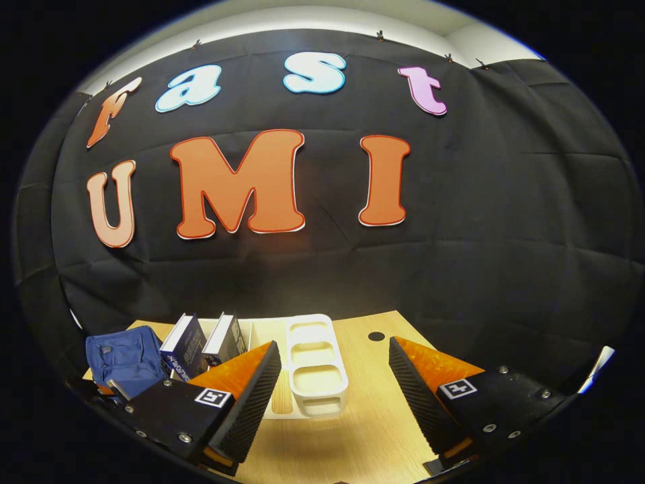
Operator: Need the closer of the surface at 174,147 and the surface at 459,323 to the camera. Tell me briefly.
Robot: The surface at 174,147 is in front.
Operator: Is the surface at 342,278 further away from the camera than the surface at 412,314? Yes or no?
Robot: no
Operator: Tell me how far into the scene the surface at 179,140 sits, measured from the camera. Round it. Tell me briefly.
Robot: The camera is 42 cm from the surface at 179,140.
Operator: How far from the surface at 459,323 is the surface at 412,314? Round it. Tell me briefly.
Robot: Around 25 cm, point to point.
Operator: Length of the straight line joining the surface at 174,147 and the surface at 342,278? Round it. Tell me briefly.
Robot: That's roughly 65 cm.
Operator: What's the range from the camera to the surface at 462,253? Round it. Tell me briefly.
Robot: That's 69 cm.
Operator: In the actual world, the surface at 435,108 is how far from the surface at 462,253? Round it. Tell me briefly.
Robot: About 63 cm, straight-line.
